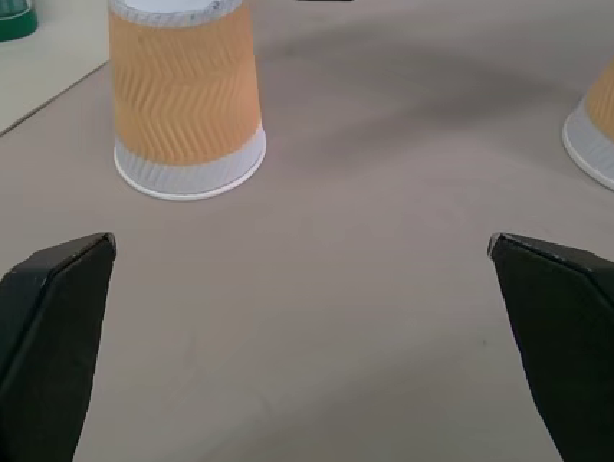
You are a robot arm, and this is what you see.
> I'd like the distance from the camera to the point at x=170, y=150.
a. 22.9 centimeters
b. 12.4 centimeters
a.
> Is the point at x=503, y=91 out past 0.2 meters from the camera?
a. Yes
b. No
a.
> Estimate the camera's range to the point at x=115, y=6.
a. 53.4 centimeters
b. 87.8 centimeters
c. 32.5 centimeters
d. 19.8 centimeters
d.
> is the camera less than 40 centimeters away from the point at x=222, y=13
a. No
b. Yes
b.
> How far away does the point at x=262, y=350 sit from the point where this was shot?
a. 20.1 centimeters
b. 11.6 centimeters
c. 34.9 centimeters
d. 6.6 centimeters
a.
